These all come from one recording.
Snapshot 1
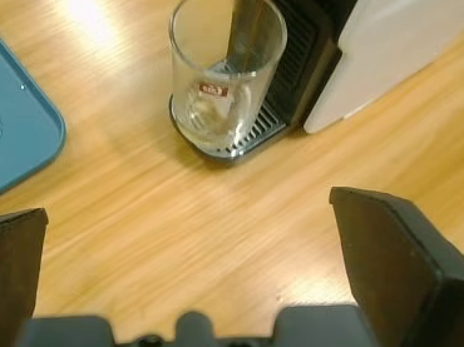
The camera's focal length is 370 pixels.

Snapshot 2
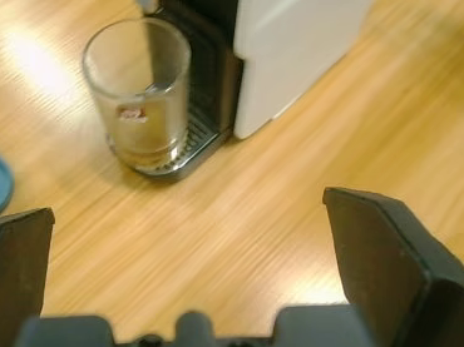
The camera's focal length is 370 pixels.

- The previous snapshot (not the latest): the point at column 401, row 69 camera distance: 36.3 cm
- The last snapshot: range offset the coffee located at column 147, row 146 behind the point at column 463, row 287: 21.1 cm
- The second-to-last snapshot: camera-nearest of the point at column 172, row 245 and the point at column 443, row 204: The point at column 172, row 245
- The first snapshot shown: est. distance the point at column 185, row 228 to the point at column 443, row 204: 22.0 cm
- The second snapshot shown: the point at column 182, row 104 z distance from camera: 27.8 cm
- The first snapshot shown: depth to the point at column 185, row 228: 29.3 cm
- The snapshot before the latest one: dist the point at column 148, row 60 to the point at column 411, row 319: 33.6 cm
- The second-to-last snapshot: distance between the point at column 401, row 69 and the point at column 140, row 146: 23.6 cm
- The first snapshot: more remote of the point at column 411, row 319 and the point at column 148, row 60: The point at column 148, row 60
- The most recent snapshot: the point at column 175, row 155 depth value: 31.6 cm
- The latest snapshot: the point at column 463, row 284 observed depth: 7.4 cm
